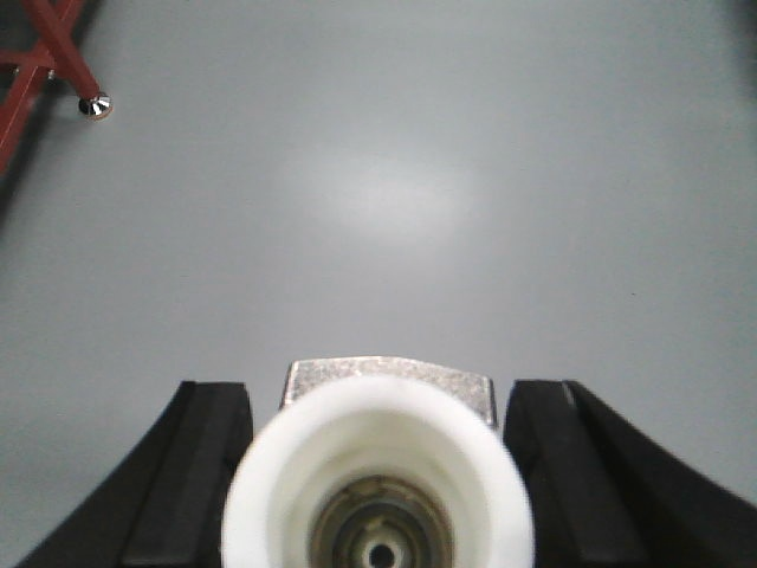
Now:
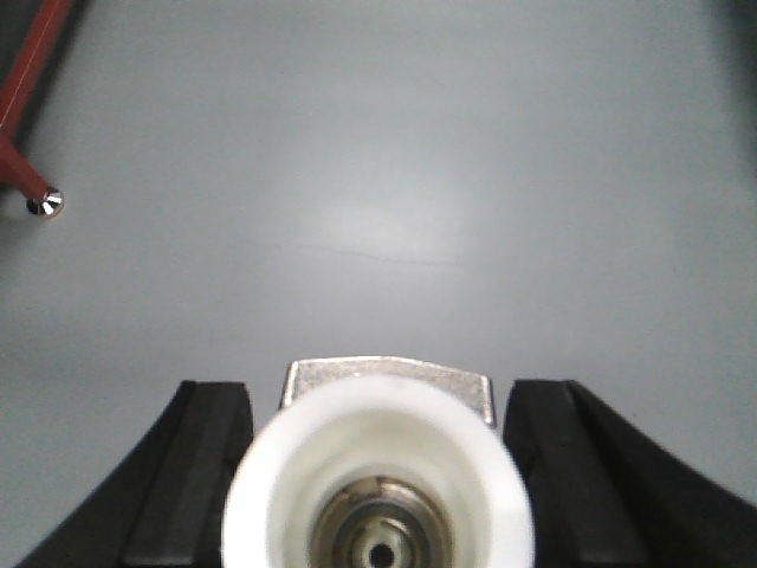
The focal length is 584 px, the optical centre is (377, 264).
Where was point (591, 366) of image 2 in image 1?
[610, 380]
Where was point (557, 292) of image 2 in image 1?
[578, 304]
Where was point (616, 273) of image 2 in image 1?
[639, 288]
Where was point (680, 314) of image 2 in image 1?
[702, 332]
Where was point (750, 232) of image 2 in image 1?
out of view
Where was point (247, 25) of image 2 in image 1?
[280, 25]
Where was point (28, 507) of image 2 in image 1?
[49, 491]
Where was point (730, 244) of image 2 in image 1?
[755, 263]
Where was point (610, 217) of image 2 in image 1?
[635, 231]
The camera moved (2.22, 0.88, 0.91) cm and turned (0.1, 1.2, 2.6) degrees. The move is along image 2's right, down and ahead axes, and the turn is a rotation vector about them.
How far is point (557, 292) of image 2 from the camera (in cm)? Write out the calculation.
In image 1: (578, 304)
Lens distortion: small
Corrected for the turn = (578, 304) rotated by (-0.1, -1.2, -2.6) degrees = (566, 296)
Disparity in x = 566 - 557 = 9 px, too small to triangulate
Estimated depth: about 127.9 cm
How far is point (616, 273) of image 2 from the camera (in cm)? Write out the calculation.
In image 1: (639, 288)
Lens distortion: small
Corrected for the turn = (639, 288) rotated by (-0.1, -1.2, -2.6) degrees = (625, 277)
Disparity in x = 625 - 616 = 9 px, too small to triangulate
Estimated depth: about 130.9 cm
